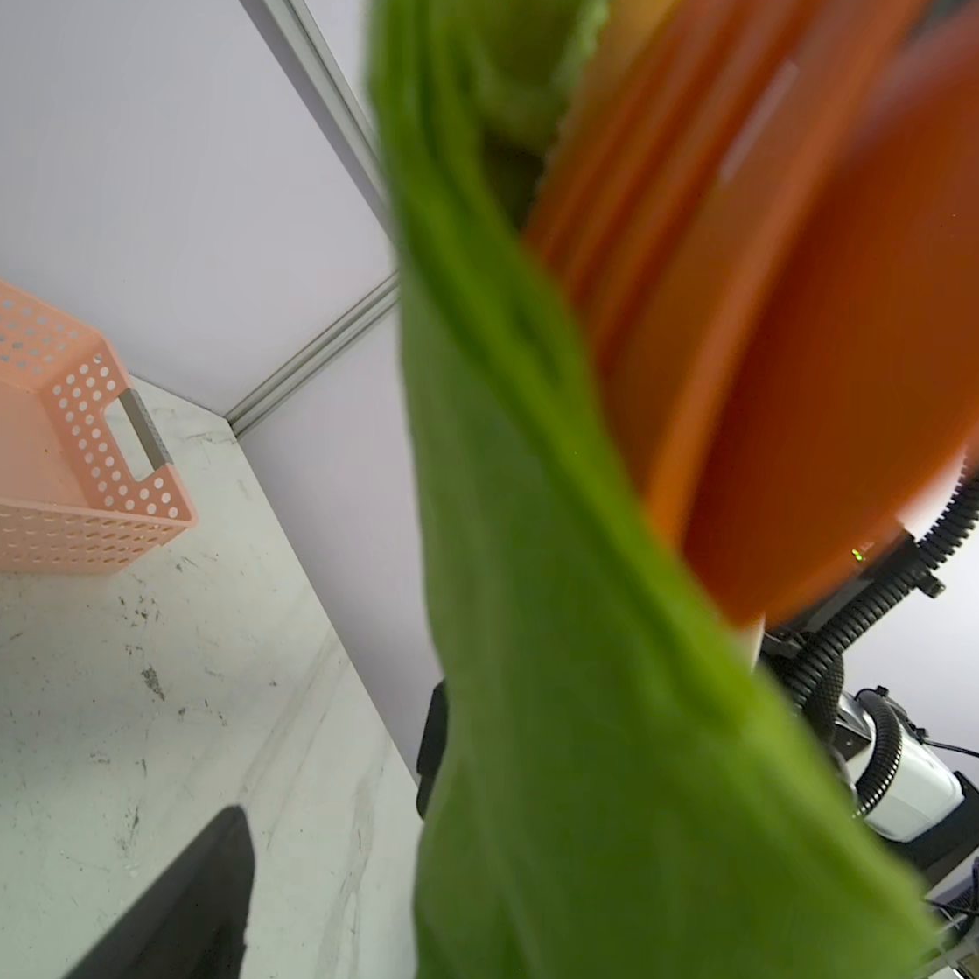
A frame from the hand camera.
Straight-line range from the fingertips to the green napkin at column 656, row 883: 5.8 centimeters.
